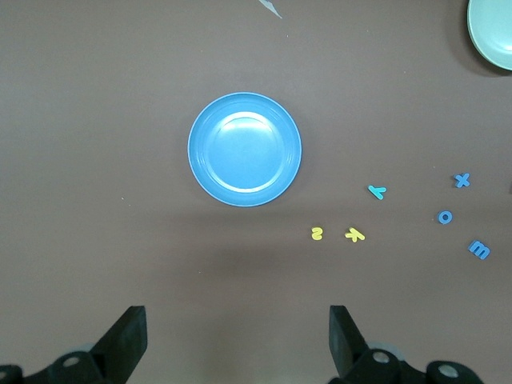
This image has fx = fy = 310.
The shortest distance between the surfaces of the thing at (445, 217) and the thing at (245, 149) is 11.1 in.
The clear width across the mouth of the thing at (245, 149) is 7.3 in.
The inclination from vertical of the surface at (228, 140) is 89°.
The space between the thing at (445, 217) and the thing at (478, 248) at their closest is 2.5 in.
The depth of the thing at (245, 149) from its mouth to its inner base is 0.7 in.
